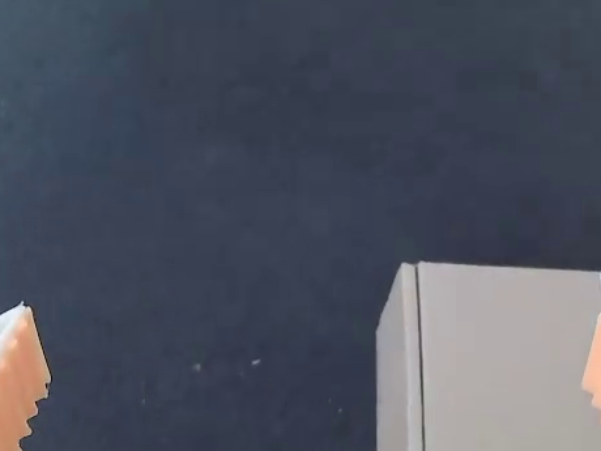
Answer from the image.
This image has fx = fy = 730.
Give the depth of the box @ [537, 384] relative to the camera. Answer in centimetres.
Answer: The camera is 29.8 centimetres from the box @ [537, 384].
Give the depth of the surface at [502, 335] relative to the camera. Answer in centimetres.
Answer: The camera is 30.8 centimetres from the surface at [502, 335].
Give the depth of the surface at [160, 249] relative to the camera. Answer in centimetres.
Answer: The camera is 41.8 centimetres from the surface at [160, 249].
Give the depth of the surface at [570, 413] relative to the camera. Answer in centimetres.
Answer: The camera is 29.1 centimetres from the surface at [570, 413].
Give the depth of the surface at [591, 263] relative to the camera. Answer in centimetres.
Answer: The camera is 43.2 centimetres from the surface at [591, 263].
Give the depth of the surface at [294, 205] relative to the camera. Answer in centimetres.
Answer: The camera is 43.9 centimetres from the surface at [294, 205].
